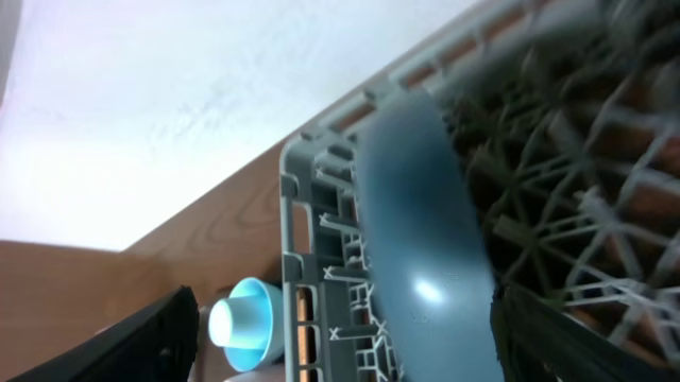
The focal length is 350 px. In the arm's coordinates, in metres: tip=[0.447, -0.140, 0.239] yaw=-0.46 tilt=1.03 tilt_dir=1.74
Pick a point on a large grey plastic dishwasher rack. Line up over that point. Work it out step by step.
Large grey plastic dishwasher rack: at (548, 74)
Going straight down, the gripper lands at: (562, 313)
Error right in the picture ≈ 0.028 m, ignoring height (the point only appears left of the landing spot because of the viewpoint)
Error up in the picture ≈ 0.194 m
Picture right, in the arm's axes = (cos(yaw), sin(yaw)) = (cos(-0.46), sin(-0.46)) = (0.896, -0.444)
Picture up, in the arm's axes = (-sin(yaw), cos(yaw)) = (0.444, 0.896)
Move = error right * picture right + error up * picture up = 0.028 * (0.896, -0.444) + 0.194 * (0.444, 0.896) = (0.111, 0.161) m
Goal = tip + move = (0.447, -0.140) + (0.111, 0.161) = (0.558, 0.021) m
Length of the move = sqrt(0.111^2 + 0.161^2) = 0.196 m
Lined up before moving (within 0.02 m)? 0.196 >= 0.02, so no
